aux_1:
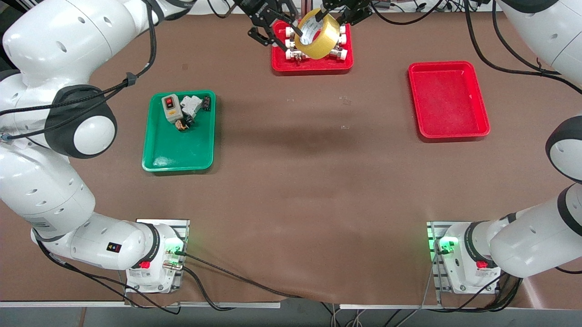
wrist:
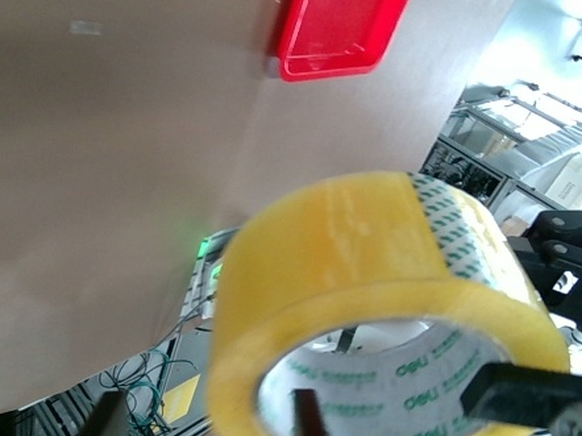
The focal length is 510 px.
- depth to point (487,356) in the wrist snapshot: 26 cm.
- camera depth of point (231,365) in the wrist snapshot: 21 cm.
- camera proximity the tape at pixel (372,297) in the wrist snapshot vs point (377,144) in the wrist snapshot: The tape at pixel (372,297) in the wrist snapshot.
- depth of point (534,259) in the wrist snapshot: 32 cm.
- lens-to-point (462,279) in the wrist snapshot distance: 19 cm.
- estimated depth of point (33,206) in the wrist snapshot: 57 cm.
